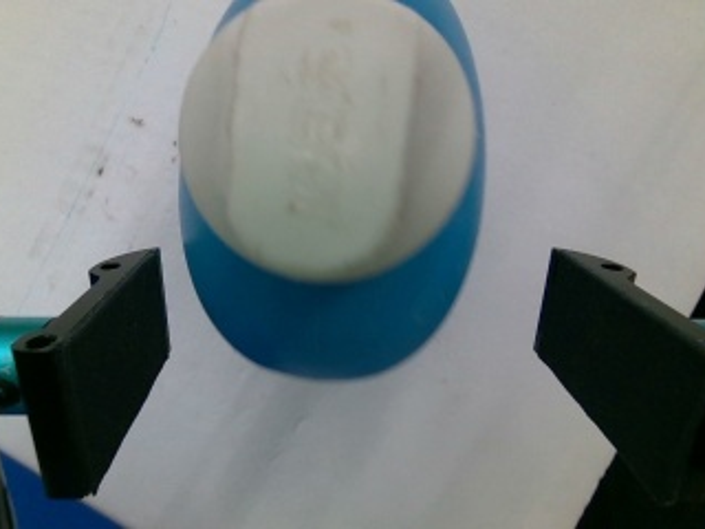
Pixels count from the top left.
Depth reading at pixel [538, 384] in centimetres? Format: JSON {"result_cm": 24.3}
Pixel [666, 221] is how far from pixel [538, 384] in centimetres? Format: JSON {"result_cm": 10.1}
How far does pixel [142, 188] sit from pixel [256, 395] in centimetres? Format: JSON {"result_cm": 12.2}
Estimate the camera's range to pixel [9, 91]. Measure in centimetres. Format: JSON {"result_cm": 23.7}
